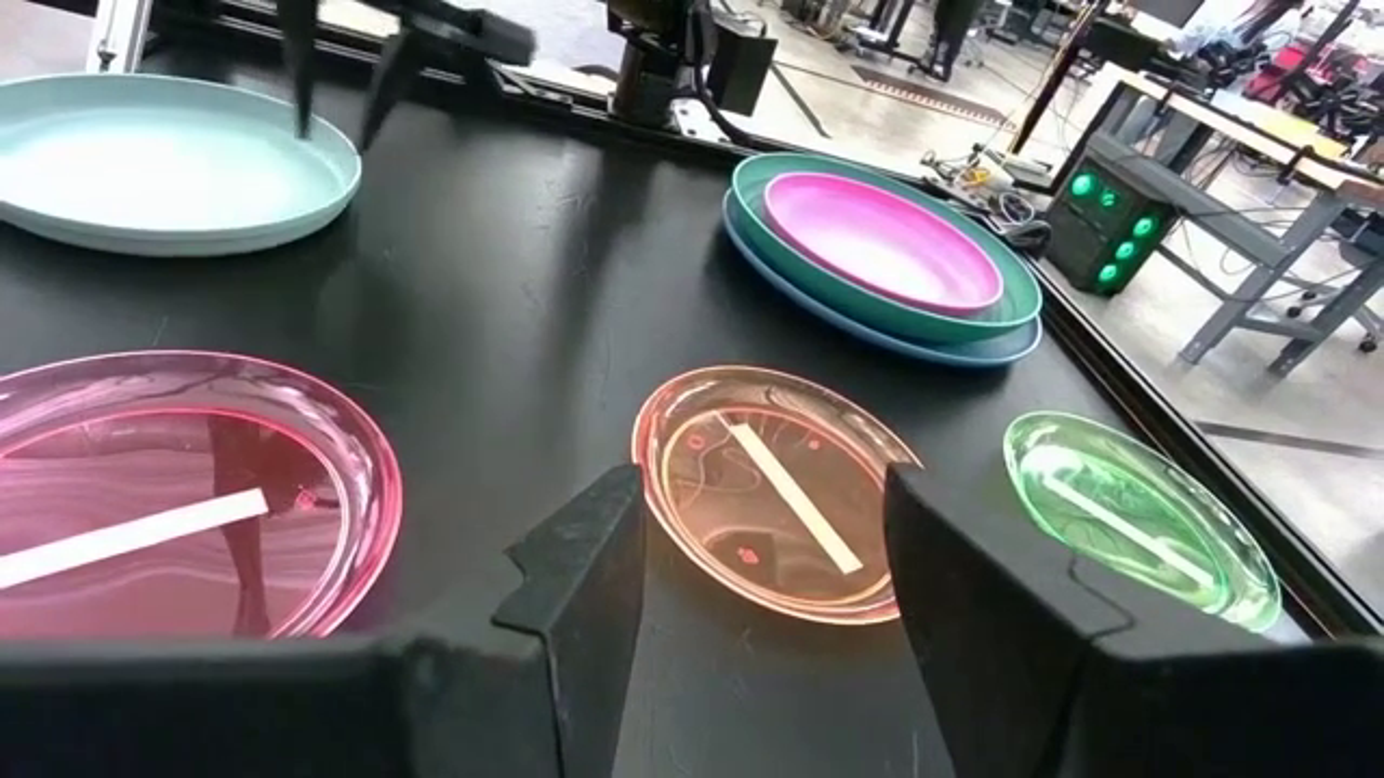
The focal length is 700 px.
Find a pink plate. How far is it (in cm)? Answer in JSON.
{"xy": [184, 495], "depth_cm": 24.4}
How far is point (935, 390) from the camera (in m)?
0.451
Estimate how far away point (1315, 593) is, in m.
0.393
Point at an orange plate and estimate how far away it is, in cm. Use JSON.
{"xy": [779, 491], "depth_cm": 33.4}
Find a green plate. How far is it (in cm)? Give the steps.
Pixel: (1136, 515)
Edges: (1004, 446), (1276, 577)
Span in the image = √((1276 - 1004)² + (577 - 446)²) = 302 px
Physical span ≈ 15.8 cm
Distance from the camera = focal length · physical span / span in the image = 700 · 15.8 / 302 = 36.6 cm
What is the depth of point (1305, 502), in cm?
231.9
